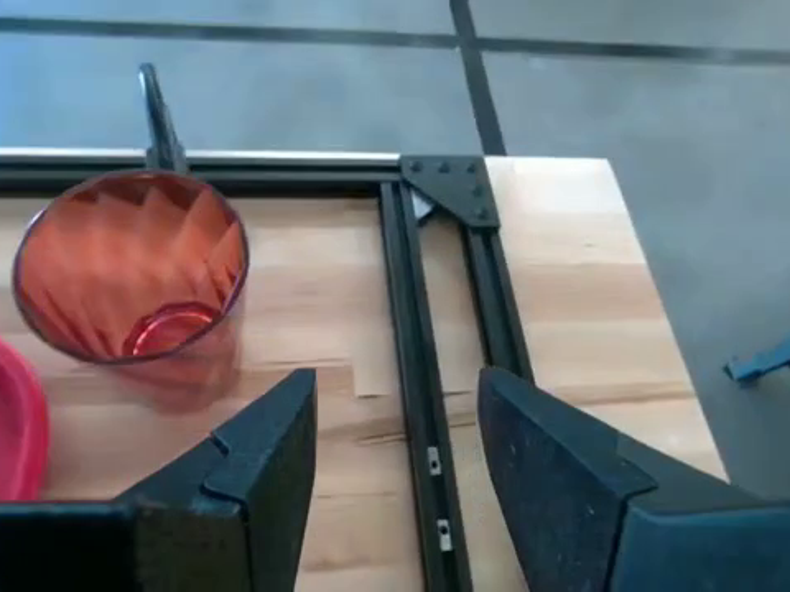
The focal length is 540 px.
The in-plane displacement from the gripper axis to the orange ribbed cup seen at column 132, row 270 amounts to 123 millimetres to the left and 26 millimetres down.
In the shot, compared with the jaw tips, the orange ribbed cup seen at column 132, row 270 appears higher.
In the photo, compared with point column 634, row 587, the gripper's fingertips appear higher.
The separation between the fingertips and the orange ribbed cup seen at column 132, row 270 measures 205 millimetres.
